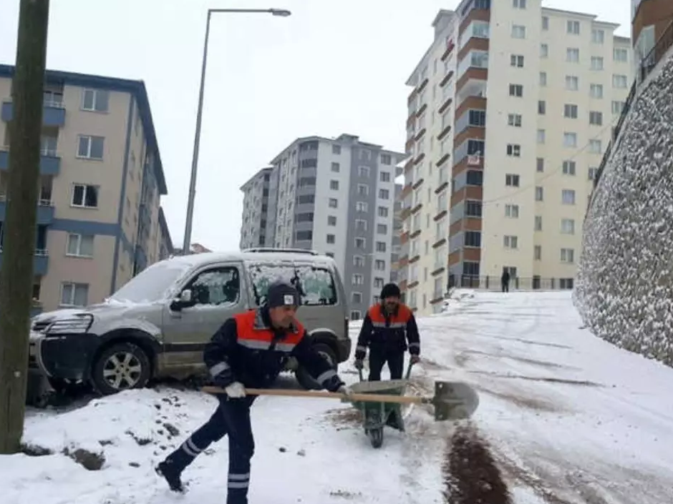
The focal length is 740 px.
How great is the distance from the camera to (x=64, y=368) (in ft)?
29.8

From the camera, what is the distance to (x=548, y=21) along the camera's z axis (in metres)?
65.9

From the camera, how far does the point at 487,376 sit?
43.2ft

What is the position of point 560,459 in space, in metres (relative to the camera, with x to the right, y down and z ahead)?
(2.27, 2.10, 7.45)

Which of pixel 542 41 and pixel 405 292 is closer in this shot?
pixel 542 41

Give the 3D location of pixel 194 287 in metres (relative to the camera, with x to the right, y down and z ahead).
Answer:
(-1.97, 0.49, 10.36)

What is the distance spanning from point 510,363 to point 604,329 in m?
6.36

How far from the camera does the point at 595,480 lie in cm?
676

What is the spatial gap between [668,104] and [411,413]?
39.2ft

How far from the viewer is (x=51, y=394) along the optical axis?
9550 mm

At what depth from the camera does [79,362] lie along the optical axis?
29.9 ft

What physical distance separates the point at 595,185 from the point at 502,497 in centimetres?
2793

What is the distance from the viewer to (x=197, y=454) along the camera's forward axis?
5709 millimetres

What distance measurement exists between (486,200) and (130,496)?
187ft

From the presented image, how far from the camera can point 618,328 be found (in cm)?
1869

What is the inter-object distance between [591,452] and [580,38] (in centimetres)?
6496

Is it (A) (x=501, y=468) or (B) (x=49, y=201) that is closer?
(A) (x=501, y=468)

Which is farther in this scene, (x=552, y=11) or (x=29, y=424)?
(x=552, y=11)

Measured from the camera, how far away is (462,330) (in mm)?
22755

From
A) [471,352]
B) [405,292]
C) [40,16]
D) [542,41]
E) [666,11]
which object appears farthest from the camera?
[405,292]

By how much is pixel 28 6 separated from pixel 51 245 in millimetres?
36670

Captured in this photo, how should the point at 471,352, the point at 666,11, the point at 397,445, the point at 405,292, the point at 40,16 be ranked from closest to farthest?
the point at 40,16 → the point at 397,445 → the point at 471,352 → the point at 666,11 → the point at 405,292

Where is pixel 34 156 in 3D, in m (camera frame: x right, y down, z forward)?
(-2.60, -0.82, 6.47)
